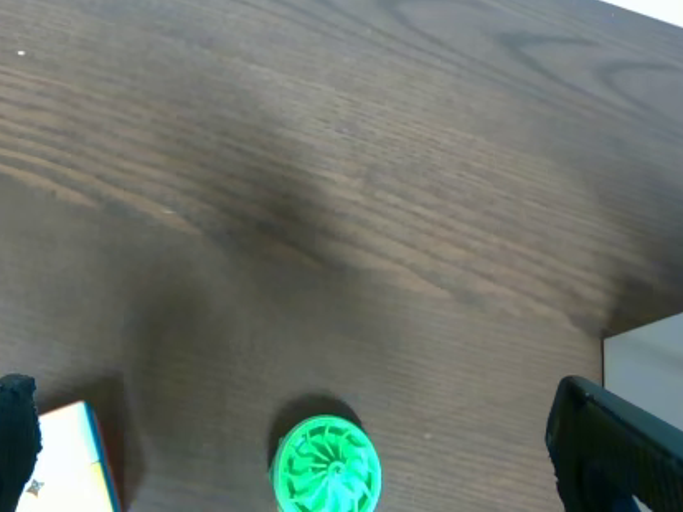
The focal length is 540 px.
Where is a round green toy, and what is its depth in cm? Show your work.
Location: (327, 463)
Opposite edges: (273, 464), (378, 464)
Apparent size = 378 - 273 = 105 px
Real size ≈ 5.1 cm
Distance = focal length × real size / apparent size = 540 × 5.1 / 105 = 26.2 cm
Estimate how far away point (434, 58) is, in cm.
43.1
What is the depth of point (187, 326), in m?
0.29
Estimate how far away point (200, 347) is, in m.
0.29
